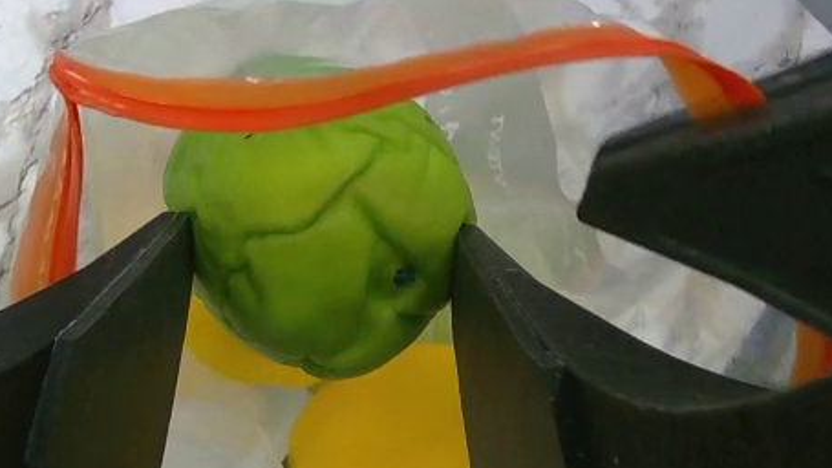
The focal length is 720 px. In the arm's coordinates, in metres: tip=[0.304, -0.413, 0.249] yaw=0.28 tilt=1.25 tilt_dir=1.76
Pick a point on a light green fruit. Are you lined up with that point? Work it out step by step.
Light green fruit: at (328, 225)
Where the gripper would land if it went straight down: (316, 243)
Offset right in the image ≈ -0.003 m
Offset up in the image ≈ -0.002 m
Image right, in the arm's axes = (cos(yaw), sin(yaw)) = (cos(0.28), sin(0.28)) = (0.961, 0.276)
Image up, in the arm's axes = (-sin(yaw), cos(yaw)) = (-0.276, 0.961)
Move = offset right × image right + offset up × image up = -0.003 × (0.961, 0.276) + (-0.002) × (-0.276, 0.961) = (-0.002, -0.003) m
Goal = tip + move = (0.304, -0.413) + (-0.002, -0.003) = (0.302, -0.416) m
Length of the move = √((-0.002)² + (-0.003)²) = 0.004 m
Lined up (within 0.02 m)? 0.004 < 0.02, so yes
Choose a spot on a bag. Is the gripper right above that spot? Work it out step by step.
Bag: at (141, 90)
Where the gripper would land if it went straight down: (316, 243)
Offset right in the image ≈ -0.038 m
Offset up in the image ≈ 0.024 m
Image right, in the arm's axes = (cos(yaw), sin(yaw)) = (cos(0.28), sin(0.28)) = (0.961, 0.276)
Image up, in the arm's axes = (-sin(yaw), cos(yaw)) = (-0.276, 0.961)
Move = offset right × image right + offset up × image up = -0.038 × (0.961, 0.276) + 0.024 × (-0.276, 0.961) = (-0.043, 0.013) m
Goal = tip + move = (0.304, -0.413) + (-0.043, 0.013) = (0.261, -0.400) m
Length of the move = √((-0.043)² + 0.013²) = 0.045 m
Lined up (within 0.02 m)? 0.045 ≥ 0.02, so no
